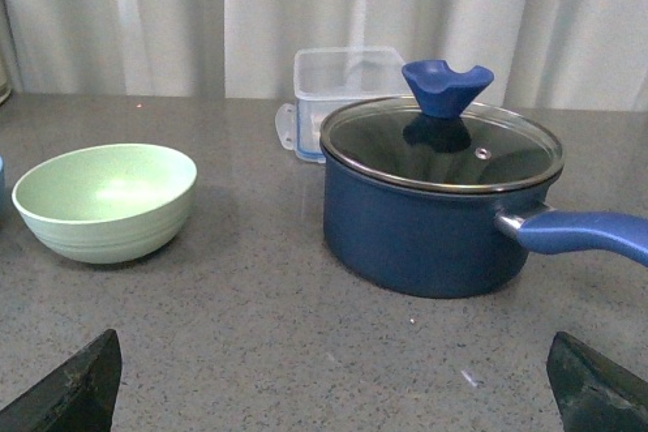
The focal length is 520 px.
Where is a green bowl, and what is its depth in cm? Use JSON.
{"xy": [112, 202], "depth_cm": 43.6}
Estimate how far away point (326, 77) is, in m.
0.708
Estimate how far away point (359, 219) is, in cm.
34.4
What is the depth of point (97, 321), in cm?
33.0
